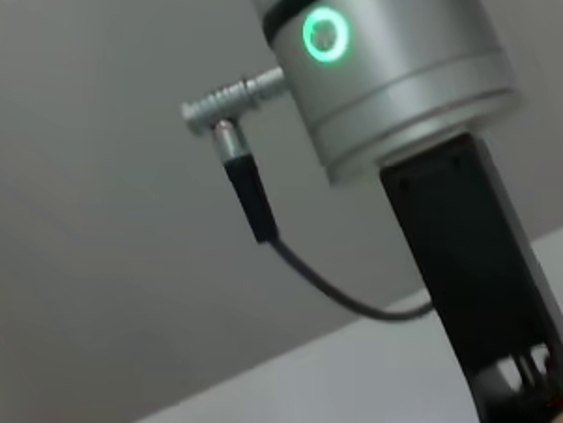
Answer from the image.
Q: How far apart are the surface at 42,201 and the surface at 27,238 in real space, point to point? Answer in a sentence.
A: My estimate is 0.044 m.
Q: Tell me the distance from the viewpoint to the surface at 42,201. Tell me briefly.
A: Depth: 1.034 m.
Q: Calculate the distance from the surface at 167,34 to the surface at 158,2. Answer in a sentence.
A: It comes to 0.028 m.
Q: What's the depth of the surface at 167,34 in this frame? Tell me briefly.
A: Roughly 0.933 m.
